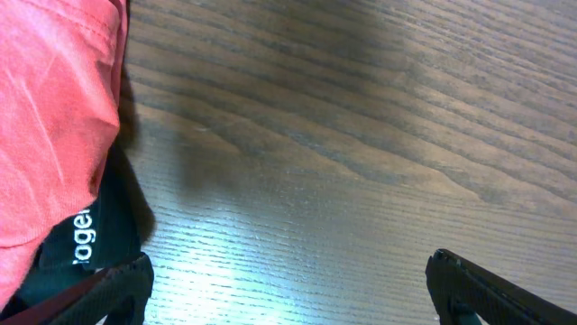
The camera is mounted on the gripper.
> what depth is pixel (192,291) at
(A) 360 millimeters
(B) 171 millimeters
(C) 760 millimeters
B
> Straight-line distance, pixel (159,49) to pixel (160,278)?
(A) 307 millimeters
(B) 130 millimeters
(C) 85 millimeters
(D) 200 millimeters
B
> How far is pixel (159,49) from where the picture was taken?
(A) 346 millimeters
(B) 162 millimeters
B
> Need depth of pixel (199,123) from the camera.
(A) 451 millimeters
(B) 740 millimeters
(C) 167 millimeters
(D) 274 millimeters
C
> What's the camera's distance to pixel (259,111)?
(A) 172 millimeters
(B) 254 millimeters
A
